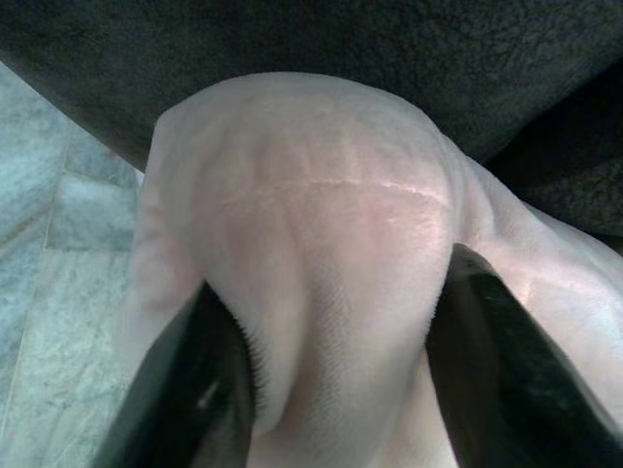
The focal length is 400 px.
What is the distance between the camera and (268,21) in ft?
0.36

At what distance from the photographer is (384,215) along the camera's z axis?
65 mm

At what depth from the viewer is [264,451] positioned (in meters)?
0.07

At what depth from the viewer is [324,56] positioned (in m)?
0.12

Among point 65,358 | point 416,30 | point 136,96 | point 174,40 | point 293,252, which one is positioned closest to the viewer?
point 293,252

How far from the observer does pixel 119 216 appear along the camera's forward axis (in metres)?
0.55

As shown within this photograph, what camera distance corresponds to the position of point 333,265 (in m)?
0.06

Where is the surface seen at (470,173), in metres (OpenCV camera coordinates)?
(0.045, -0.016, 0.113)

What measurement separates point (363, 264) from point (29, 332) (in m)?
0.58

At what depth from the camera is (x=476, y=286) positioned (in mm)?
66

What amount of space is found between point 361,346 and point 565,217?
4.53 inches

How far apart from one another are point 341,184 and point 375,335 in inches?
0.99

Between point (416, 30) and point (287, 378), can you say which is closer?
point (287, 378)

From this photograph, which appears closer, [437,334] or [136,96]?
[437,334]

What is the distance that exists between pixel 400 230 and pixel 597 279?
0.09 meters

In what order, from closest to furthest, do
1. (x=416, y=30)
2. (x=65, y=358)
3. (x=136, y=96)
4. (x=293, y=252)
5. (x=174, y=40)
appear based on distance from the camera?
1. (x=293, y=252)
2. (x=416, y=30)
3. (x=174, y=40)
4. (x=136, y=96)
5. (x=65, y=358)

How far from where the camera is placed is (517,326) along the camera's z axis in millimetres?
62

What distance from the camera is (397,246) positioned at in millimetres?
65

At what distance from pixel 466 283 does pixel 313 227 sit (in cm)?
2.8

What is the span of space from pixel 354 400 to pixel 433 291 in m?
0.02

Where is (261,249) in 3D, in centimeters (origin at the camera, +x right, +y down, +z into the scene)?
(-0.9, 0.3, 6.3)

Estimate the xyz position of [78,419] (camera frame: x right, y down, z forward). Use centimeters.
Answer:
(-30.0, 24.0, 49.4)
